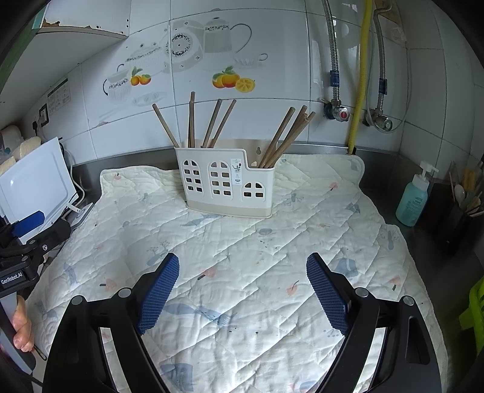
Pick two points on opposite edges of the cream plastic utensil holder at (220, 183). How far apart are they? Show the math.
Real span ≈ 15.5 cm
Edge pixels: (224, 140), (224, 215)
Apparent span = 215 − 140 = 75 px
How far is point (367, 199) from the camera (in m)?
0.401
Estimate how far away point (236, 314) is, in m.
0.210
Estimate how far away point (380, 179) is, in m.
0.443
